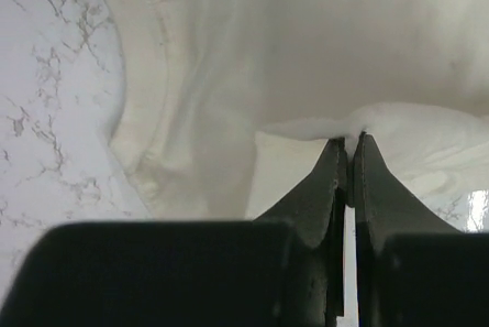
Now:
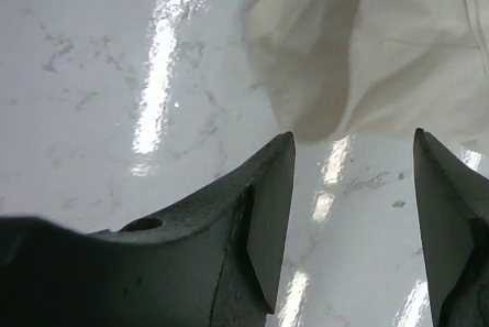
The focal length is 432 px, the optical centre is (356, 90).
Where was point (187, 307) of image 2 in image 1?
on the gripper
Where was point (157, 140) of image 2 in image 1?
hidden
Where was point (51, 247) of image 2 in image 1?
on the gripper
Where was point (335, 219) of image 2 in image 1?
hidden
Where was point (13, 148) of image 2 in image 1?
out of view
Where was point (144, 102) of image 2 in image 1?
hidden
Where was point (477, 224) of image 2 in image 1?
on the gripper
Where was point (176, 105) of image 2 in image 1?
hidden
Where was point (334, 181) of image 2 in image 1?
hidden
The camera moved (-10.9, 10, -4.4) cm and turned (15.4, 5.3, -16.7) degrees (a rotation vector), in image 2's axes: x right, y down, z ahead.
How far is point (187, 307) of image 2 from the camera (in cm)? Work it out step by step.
Same point in image 1: it moves with the camera, so can't triangulate
Depth ≈ 6.3 cm
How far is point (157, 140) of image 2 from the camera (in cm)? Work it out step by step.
Same point in image 1: hidden, so can't triangulate
Depth ≈ 29.2 cm
